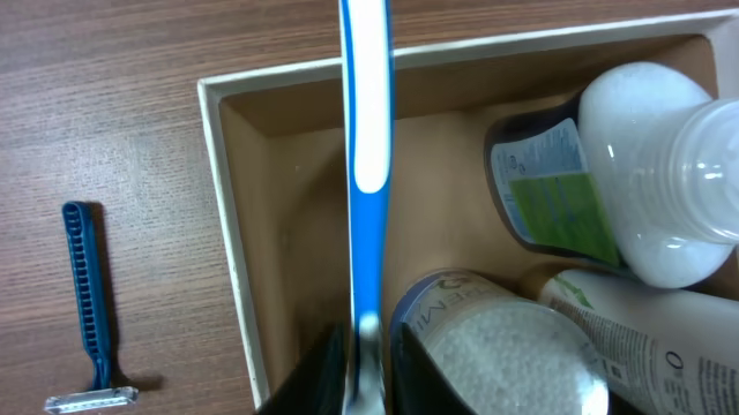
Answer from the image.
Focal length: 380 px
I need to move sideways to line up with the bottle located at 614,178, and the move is 0.082 metres to the right.
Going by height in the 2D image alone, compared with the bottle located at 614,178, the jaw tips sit lower.
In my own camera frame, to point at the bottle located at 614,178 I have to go up.
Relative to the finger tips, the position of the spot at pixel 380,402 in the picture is lower.
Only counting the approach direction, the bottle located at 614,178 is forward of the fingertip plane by 0.045 metres.
